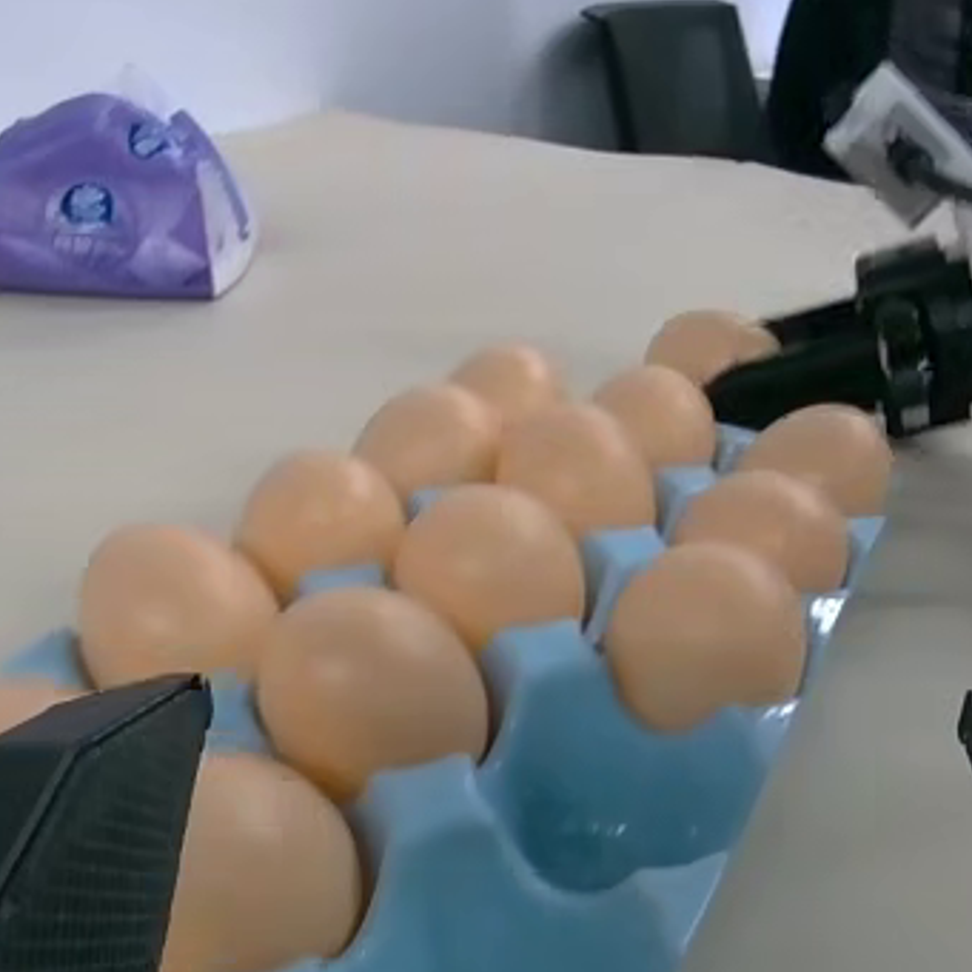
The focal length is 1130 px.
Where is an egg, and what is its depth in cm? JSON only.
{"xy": [711, 628], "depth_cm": 22.3}
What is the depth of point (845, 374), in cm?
34.9
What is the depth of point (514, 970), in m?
0.183
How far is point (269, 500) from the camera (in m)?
0.251
